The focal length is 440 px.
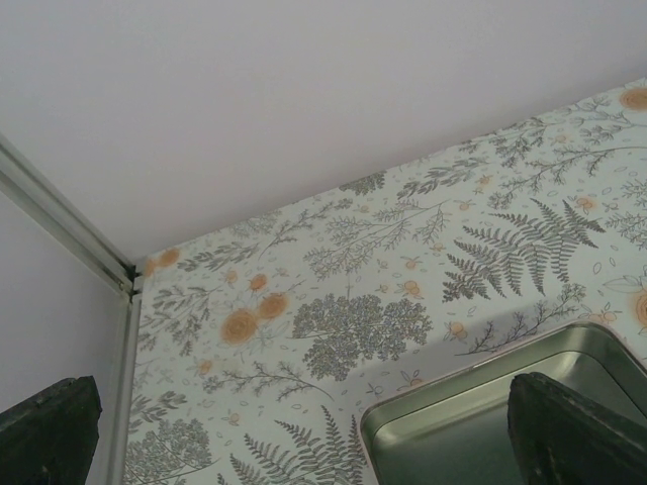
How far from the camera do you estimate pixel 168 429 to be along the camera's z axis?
393 mm

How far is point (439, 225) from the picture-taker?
1.496 feet

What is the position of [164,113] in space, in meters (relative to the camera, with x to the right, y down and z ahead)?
(-0.165, -0.133, 0.439)

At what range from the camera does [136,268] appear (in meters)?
0.56

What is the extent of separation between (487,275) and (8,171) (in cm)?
47.6

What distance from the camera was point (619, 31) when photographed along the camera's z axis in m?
0.48

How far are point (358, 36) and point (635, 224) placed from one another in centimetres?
30.3

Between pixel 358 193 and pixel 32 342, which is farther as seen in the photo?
pixel 358 193

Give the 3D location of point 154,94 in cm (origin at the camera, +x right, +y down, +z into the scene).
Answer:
(-16.9, -14.7, 42.3)

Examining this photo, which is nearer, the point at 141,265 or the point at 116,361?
the point at 116,361

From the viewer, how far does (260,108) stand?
458 millimetres

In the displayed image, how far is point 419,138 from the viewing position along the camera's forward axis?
0.52 m

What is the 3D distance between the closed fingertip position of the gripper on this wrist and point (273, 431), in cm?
30.2

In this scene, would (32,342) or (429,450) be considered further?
(32,342)

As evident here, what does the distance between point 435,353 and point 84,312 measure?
1.252 feet

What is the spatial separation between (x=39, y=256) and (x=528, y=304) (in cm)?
47.9

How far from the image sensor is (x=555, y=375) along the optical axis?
1.124ft

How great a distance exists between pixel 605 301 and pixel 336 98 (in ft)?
1.01

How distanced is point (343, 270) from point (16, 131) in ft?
1.18

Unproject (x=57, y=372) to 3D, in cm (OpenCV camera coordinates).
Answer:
(-26.3, 12.8, 41.1)

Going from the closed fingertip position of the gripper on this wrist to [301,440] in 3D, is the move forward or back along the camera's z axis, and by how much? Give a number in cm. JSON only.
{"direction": "forward", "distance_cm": 26.2}

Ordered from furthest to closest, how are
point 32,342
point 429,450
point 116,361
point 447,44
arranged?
1. point 116,361
2. point 447,44
3. point 32,342
4. point 429,450

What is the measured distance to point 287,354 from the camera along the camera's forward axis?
0.41 m

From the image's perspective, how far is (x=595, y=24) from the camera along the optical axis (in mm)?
468

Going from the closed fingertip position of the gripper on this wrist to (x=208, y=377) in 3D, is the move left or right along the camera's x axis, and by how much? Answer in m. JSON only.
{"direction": "left", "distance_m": 0.107}

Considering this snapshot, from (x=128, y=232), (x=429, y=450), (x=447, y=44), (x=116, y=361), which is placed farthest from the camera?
(x=128, y=232)

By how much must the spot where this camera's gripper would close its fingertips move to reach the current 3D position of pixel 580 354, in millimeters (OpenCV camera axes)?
(191, 47, 234)
